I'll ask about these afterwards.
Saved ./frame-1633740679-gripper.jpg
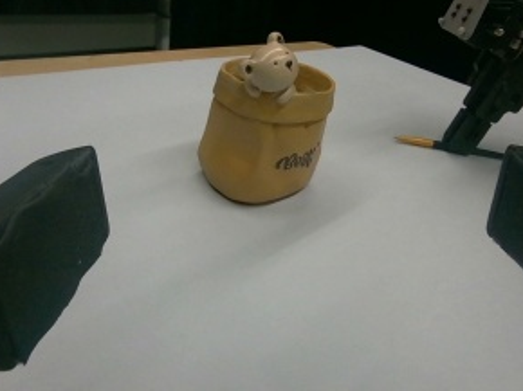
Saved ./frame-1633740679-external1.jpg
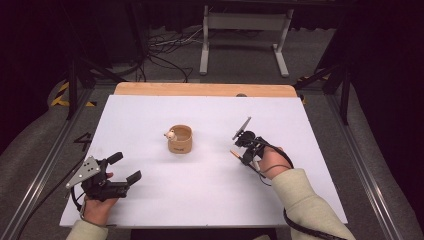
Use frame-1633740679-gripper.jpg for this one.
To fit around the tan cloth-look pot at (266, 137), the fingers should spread 7.5 cm.
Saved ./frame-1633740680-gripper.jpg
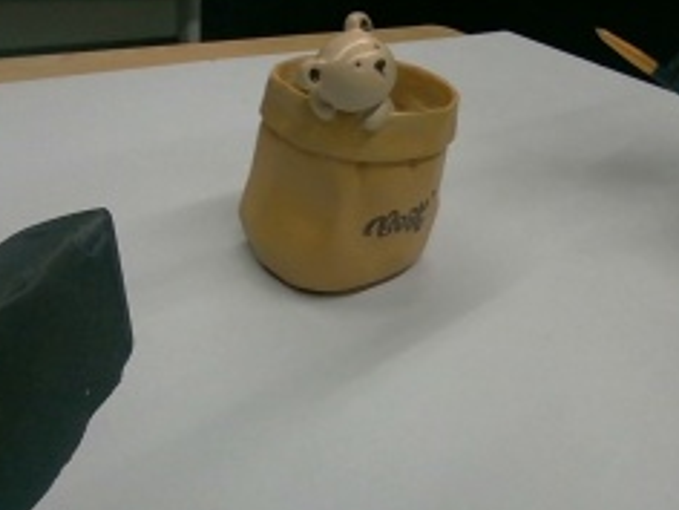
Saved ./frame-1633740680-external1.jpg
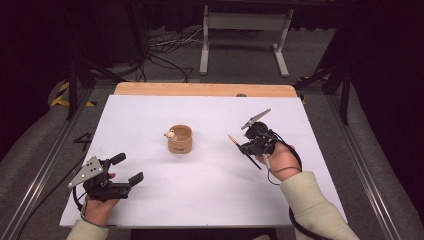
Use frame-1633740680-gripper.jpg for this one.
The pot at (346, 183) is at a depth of 23.0 cm.
